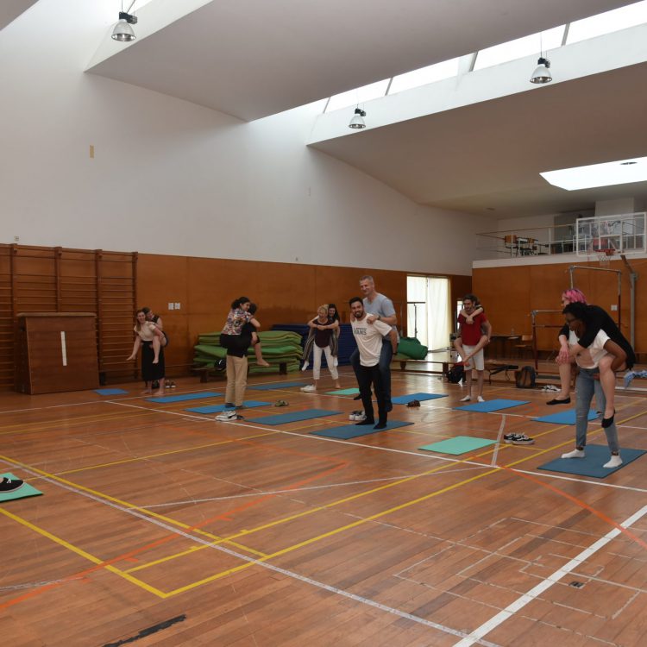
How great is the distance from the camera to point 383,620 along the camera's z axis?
8.18ft

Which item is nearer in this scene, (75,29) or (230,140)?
(75,29)

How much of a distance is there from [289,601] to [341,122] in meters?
13.4

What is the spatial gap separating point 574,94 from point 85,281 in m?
9.99

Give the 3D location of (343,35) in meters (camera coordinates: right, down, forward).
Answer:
(0.32, -4.59, 9.55)

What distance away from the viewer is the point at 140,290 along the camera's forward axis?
11938mm

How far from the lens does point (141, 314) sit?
948cm

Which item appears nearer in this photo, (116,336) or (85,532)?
(85,532)

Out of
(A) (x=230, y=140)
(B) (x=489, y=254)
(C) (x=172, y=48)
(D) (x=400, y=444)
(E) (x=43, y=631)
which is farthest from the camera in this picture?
(B) (x=489, y=254)

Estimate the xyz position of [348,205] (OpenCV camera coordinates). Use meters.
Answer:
(0.67, -3.19, 16.25)

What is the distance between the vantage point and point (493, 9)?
873 cm

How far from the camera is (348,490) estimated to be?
14.4ft

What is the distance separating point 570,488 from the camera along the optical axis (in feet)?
14.1

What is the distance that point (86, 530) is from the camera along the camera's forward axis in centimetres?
361

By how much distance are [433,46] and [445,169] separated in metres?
6.16

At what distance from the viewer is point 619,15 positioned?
10.5m

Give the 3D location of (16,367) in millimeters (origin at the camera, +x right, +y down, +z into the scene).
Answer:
(-5249, 746, 10258)

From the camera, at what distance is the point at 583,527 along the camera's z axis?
11.6 ft

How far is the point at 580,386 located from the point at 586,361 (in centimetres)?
29

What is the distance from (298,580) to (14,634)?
4.02ft

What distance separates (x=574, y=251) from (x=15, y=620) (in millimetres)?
17859

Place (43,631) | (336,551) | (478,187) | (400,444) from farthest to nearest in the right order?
(478,187), (400,444), (336,551), (43,631)

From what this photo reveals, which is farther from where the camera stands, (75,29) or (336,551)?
(75,29)
